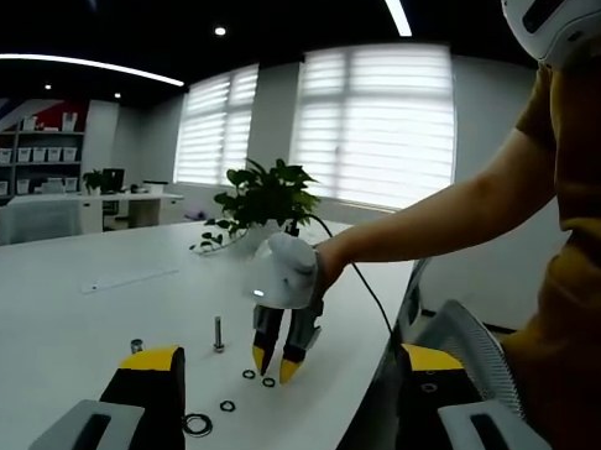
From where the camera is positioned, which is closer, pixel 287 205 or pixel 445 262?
pixel 287 205

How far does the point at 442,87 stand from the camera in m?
1.961

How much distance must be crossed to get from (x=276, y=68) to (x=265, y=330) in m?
3.266

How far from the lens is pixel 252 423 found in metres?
0.239

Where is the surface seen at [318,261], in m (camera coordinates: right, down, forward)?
(0.021, 0.042, 0.297)

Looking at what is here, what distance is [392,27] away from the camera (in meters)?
2.079

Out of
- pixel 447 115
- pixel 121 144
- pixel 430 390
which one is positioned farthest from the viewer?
pixel 121 144

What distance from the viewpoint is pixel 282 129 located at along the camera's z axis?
284.2 centimetres

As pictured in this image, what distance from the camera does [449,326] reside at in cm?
28.2

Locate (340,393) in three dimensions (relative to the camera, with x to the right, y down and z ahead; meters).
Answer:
(0.061, 0.237, 0.311)

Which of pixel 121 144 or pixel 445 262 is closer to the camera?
pixel 445 262

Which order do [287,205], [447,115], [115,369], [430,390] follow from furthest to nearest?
[447,115], [287,205], [115,369], [430,390]

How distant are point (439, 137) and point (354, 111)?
2.902 ft

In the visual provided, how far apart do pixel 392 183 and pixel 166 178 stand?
3.647 meters

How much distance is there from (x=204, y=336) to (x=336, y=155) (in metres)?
2.405

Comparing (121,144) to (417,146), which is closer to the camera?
(417,146)

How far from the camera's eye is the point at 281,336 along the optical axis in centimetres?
45.1

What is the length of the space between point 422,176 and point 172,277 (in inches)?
86.39

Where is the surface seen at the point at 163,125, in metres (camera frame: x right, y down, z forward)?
(-2.446, -1.851, 4.049)

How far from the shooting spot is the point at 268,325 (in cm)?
31.6

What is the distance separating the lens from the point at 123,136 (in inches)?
156.57

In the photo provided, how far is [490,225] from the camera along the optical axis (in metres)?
0.262

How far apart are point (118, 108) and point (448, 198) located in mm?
5366
